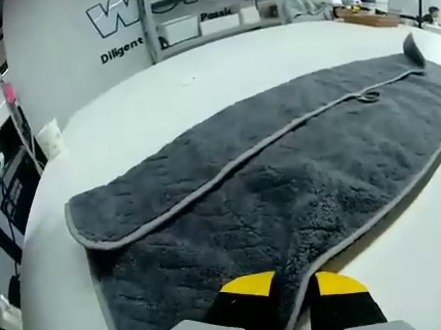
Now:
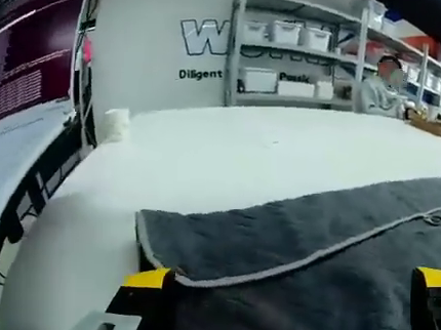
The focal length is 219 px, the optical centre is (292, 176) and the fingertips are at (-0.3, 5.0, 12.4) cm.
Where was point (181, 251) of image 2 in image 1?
[104, 219]
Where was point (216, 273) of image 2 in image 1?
[135, 225]
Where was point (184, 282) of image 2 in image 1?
[106, 246]
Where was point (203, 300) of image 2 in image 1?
[130, 258]
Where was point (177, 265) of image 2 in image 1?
[101, 234]
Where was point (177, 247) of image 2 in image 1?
[101, 217]
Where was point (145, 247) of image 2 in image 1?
[71, 229]
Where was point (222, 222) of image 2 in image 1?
[137, 175]
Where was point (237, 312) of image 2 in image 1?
[159, 256]
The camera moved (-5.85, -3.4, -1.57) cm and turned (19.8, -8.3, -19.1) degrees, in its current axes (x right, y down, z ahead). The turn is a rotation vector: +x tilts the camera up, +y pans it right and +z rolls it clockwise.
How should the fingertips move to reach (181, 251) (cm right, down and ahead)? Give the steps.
Same point in image 1: (104, 219)
Lens distortion: too large to triangulate
Depth by eye ~ 17.3 cm
Right of the camera ~ -10.2 cm
Down from the camera ~ 6.8 cm
From the fingertips = (right, down, depth) - fingertips = (-10.2, 6.8, 17.3) - (-0.3, 5.0, 12.4) = (-9.9, 1.8, 4.9) cm
Would closing now pinch that exact spot? no
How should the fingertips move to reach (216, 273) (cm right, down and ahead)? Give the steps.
Same point in image 1: (135, 225)
Lens distortion: too large to triangulate
Depth by eye ~ 16.4 cm
Right of the camera ~ -6.4 cm
Down from the camera ~ 8.1 cm
From the fingertips = (right, down, depth) - fingertips = (-6.4, 8.1, 16.4) - (-0.3, 5.0, 12.4) = (-6.1, 3.1, 4.0) cm
Would closing now pinch that exact spot? no
